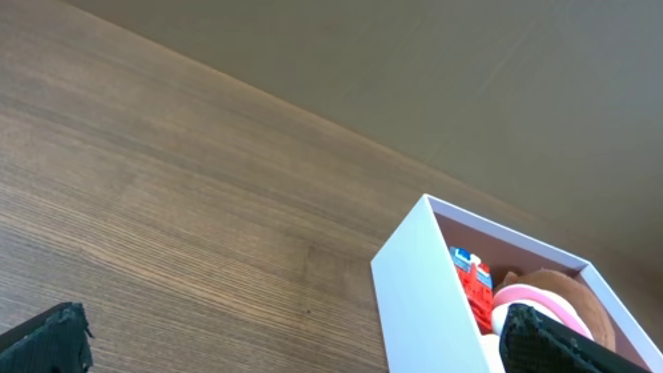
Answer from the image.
The lateral correction needed for the red toy at column 474, row 272 is to the right.
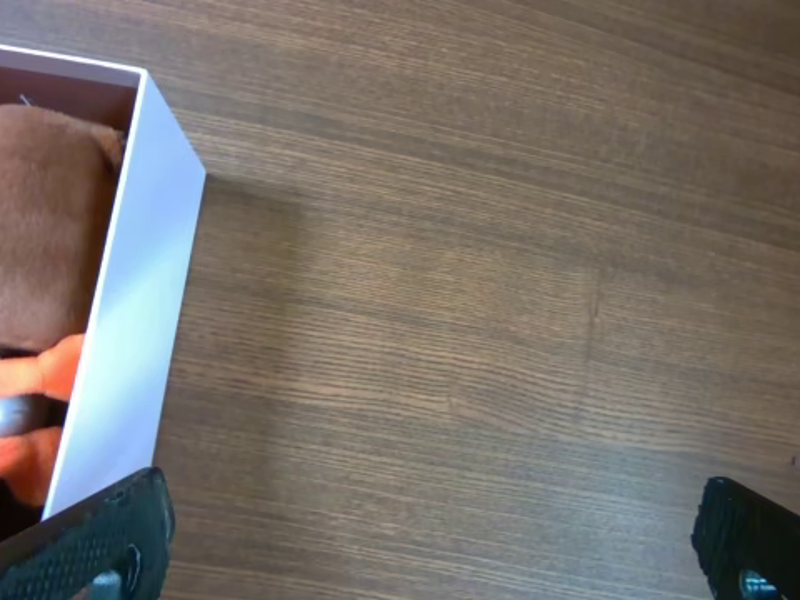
The lateral correction needed for the brown plush at column 17, row 192 is to the left.
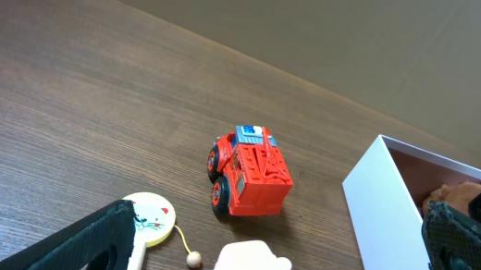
The lateral correction needed for the white toy at column 246, row 257 is to the left.
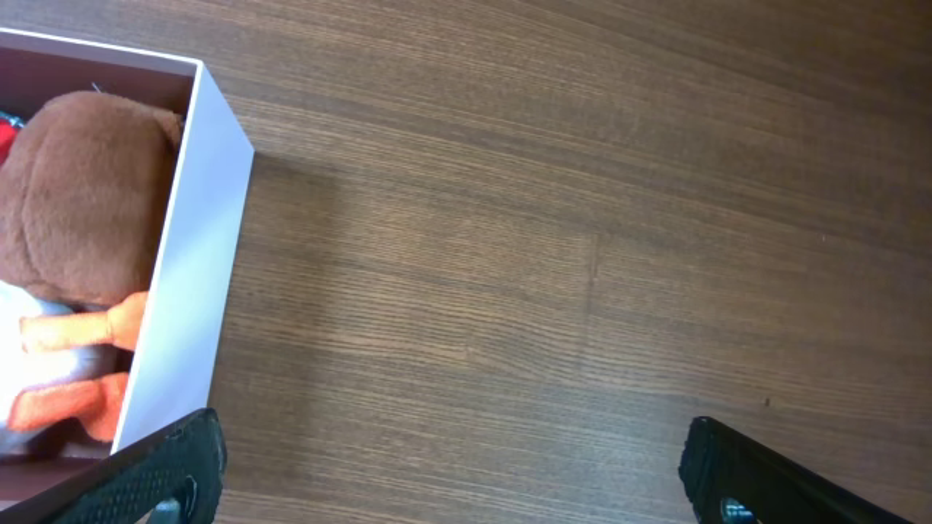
The lateral correction needed for the brown plush at column 89, row 166 is to the left.
